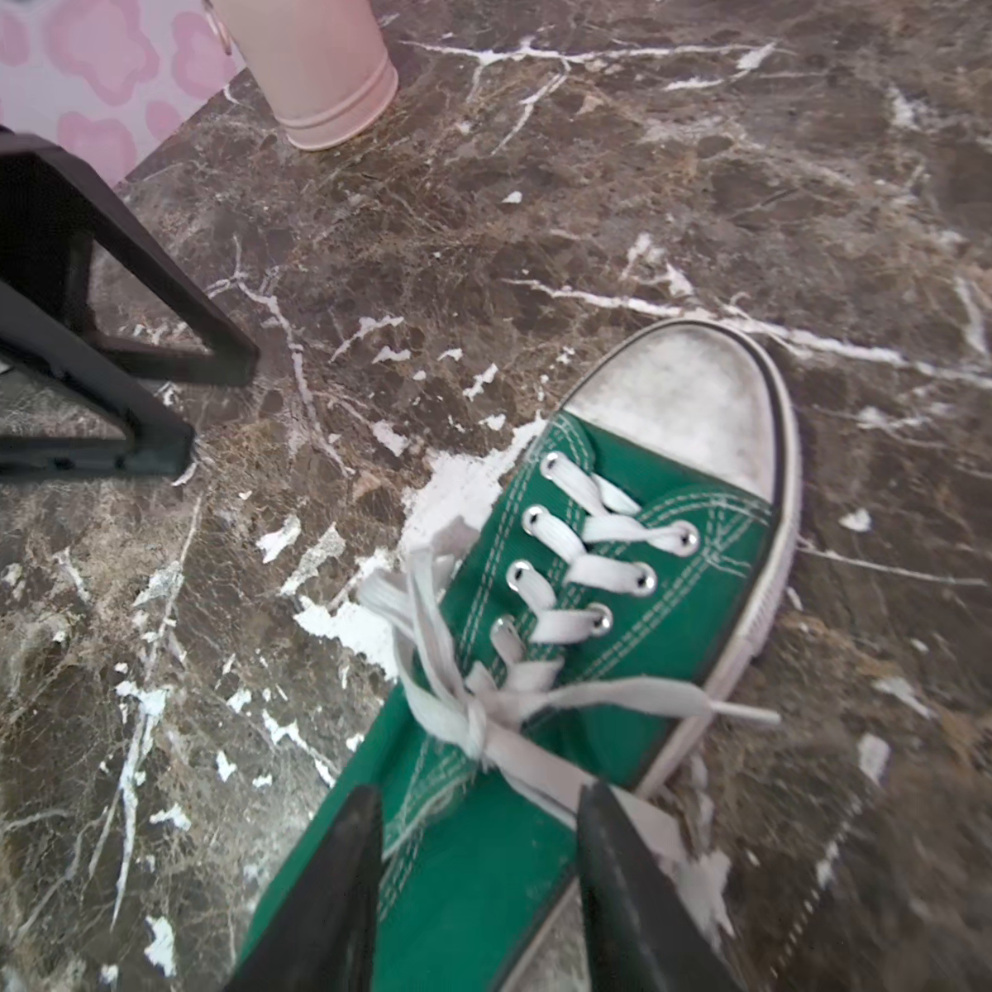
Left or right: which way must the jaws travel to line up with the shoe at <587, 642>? right
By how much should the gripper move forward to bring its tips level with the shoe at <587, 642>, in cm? about 6.7 centimetres
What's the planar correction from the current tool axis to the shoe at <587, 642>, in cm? right 3.4 centimetres; down 2.2 centimetres
